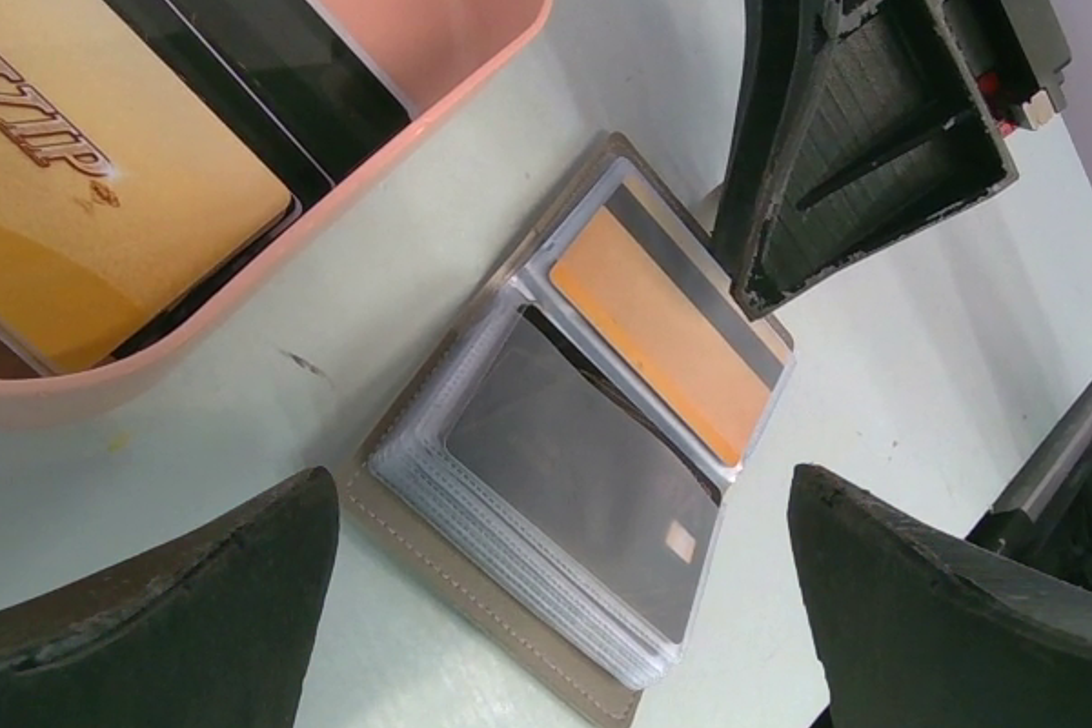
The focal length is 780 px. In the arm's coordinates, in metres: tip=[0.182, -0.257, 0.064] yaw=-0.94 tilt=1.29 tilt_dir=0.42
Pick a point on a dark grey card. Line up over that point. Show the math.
Dark grey card: pixel (577, 472)
Going straight down, the gripper lands at: (457, 516)
Gap right in the picture ≈ 0.033 m
Gap up in the picture ≈ 0.014 m
Picture right, in the arm's axes = (cos(yaw), sin(yaw)) = (cos(-0.94), sin(-0.94)) = (0.590, -0.808)
Picture up, in the arm's axes = (-sin(yaw), cos(yaw)) = (0.808, 0.590)
Move = gap right × picture right + gap up × picture up = 0.033 × (0.590, -0.808) + 0.014 × (0.808, 0.590) = (0.031, -0.018) m
Goal = tip + move = (0.182, -0.257) + (0.031, -0.018) = (0.213, -0.275) m
Length of the move = √(0.031² + (-0.018)²) = 0.036 m
Lined up before moving (within 0.02 m)? 0.036 ≥ 0.02, so no
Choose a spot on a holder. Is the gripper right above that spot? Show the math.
Holder: pixel (414, 490)
Going straight down, the gripper lands at: (457, 516)
Gap right in the picture ≈ -0.010 m
Gap up in the picture ≈ 0.005 m
Picture right, in the arm's axes = (cos(yaw), sin(yaw)) = (cos(-0.94), sin(-0.94)) = (0.590, -0.808)
Picture up, in the arm's axes = (-sin(yaw), cos(yaw)) = (0.808, 0.590)
Move = gap right × picture right + gap up × picture up = -0.010 × (0.590, -0.808) + 0.005 × (0.808, 0.590) = (-0.002, 0.011) m
Goal = tip + move = (0.182, -0.257) + (-0.002, 0.011) = (0.180, -0.246) m
Length of the move = √((-0.002)² + 0.011²) = 0.011 m
Lined up (within 0.02 m)? 0.011 < 0.02, so yes
